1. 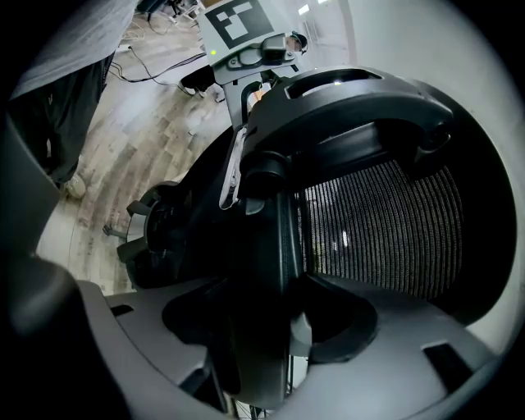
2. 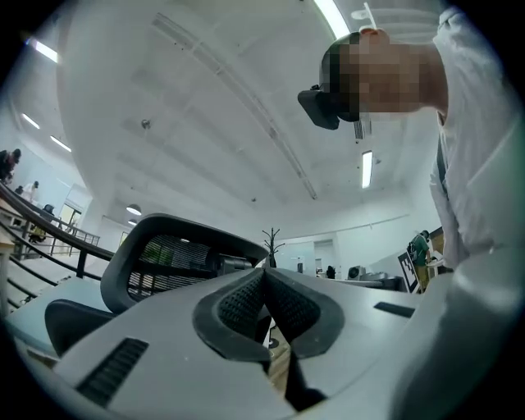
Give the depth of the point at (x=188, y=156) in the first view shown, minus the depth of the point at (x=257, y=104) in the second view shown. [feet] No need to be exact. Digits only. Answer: -2
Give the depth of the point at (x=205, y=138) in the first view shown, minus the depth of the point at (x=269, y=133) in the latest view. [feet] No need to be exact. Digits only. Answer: -3
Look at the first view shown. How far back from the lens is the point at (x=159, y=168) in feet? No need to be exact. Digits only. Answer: 3
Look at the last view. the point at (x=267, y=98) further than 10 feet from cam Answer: nope
